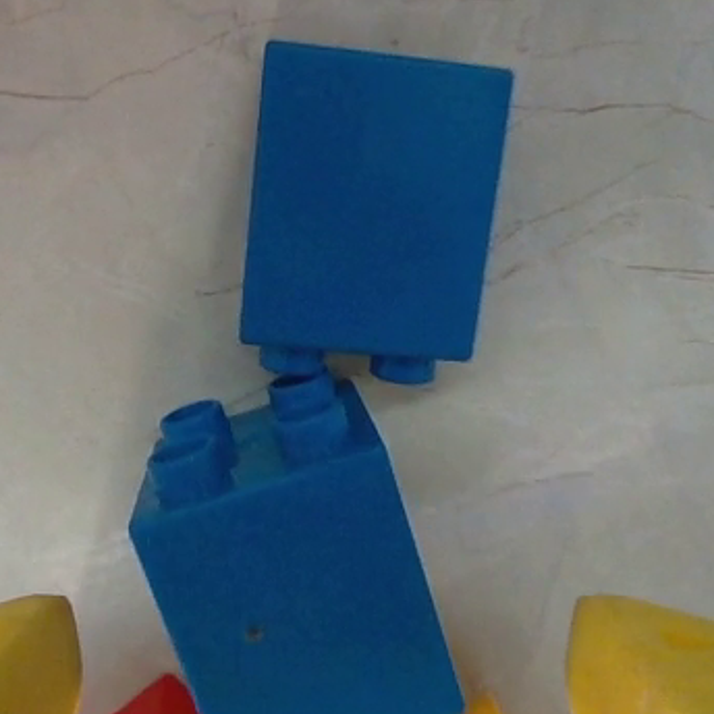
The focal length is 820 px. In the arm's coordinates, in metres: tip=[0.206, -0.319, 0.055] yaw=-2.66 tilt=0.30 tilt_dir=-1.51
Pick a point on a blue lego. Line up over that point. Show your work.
Blue lego: pixel (293, 590)
Going straight down, the gripper lands at: (316, 616)
Error right in the picture ~ -0.003 m
Error up in the picture ~ 0.004 m
Picture right, in the arm's axes = (cos(yaw), sin(yaw)) = (cos(-2.66), sin(-2.66)) = (-0.886, -0.463)
Picture up, in the arm's axes = (-sin(yaw), cos(yaw)) = (0.463, -0.886)
Move = error right * picture right + error up * picture up = -0.003 * (-0.886, -0.463) + 0.004 * (0.463, -0.886) = (0.005, -0.002) m
Target = tip + move = (0.206, -0.319) + (0.005, -0.002) = (0.211, -0.321) m
Length of the move = sqrt(0.005**2 + (-0.002)**2) = 0.005 m
Lined up to begin with (within 0.02 m)? 0.005 < 0.02, so yes
